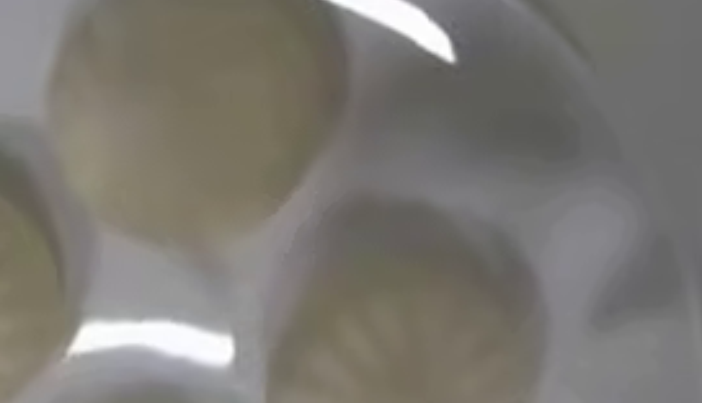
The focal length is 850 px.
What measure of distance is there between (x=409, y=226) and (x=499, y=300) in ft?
0.12

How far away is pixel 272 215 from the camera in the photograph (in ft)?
0.88

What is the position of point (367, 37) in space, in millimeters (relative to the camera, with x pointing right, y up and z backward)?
(5, 49, -259)

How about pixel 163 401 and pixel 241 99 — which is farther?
pixel 163 401

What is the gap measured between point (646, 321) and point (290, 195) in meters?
0.12

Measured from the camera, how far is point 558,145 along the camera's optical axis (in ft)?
0.84

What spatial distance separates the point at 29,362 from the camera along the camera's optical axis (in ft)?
0.82

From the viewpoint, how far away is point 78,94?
0.25 meters

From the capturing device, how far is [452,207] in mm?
268

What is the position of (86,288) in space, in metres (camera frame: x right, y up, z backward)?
(-0.085, -0.028, -0.270)

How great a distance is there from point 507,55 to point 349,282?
0.09 m

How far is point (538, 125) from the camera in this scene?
25.6 cm

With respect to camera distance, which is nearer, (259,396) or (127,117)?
(127,117)

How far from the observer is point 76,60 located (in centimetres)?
25.1

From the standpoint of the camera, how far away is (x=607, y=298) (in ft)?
0.86

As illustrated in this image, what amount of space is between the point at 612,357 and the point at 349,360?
8.4 cm

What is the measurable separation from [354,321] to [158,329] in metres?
0.06

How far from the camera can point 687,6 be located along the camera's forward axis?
0.27 metres

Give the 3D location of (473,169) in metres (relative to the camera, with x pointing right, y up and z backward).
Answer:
(0.038, 0.010, -0.264)

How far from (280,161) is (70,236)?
72 mm
